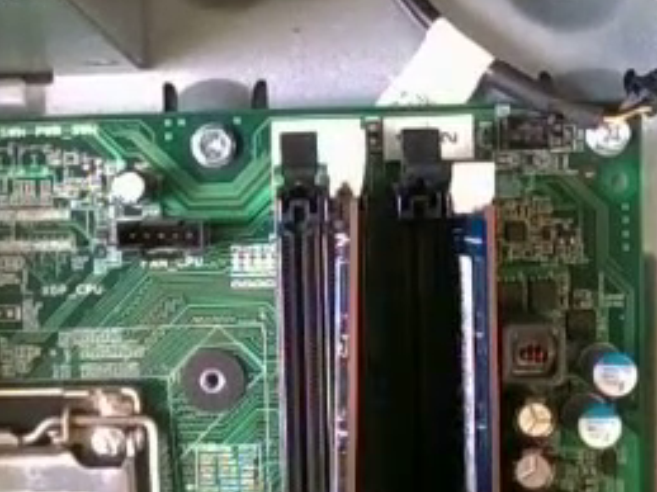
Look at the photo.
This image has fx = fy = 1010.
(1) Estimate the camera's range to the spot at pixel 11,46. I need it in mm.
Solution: 156 mm.
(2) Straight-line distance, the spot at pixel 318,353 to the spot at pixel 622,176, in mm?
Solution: 68 mm.
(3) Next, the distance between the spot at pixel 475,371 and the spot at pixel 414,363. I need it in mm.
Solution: 12 mm.
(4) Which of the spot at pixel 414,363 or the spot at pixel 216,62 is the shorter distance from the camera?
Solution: The spot at pixel 414,363.
